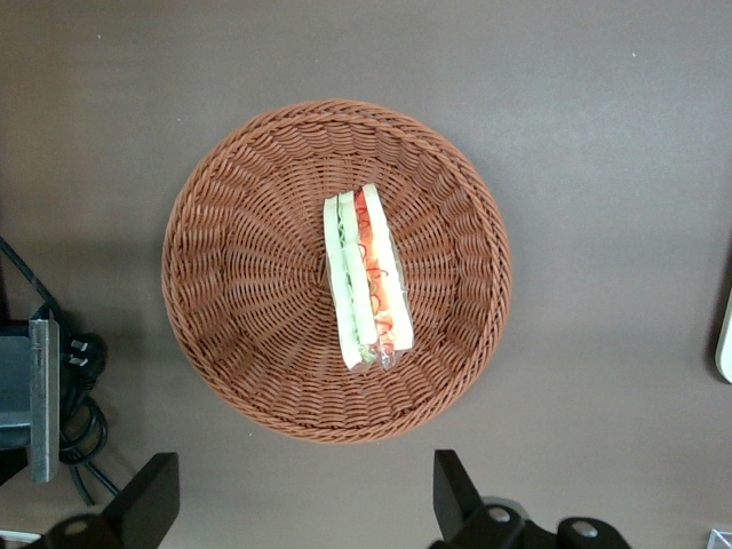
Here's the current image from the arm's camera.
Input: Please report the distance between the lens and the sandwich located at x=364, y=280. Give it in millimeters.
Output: The sandwich located at x=364, y=280 has a depth from the camera of 315 mm.
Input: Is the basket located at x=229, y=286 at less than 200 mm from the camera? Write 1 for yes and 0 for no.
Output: 0
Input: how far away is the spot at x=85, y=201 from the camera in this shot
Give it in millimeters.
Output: The spot at x=85, y=201 lies at roughly 417 mm from the camera.
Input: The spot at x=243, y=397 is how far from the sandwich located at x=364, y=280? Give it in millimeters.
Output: A string stretched from the sandwich located at x=364, y=280 to the spot at x=243, y=397 would measure 175 mm.
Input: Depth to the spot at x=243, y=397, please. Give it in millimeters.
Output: The spot at x=243, y=397 appears at a camera distance of 400 mm.
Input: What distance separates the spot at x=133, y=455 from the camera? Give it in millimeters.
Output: From the lens, the spot at x=133, y=455 is about 474 mm away.
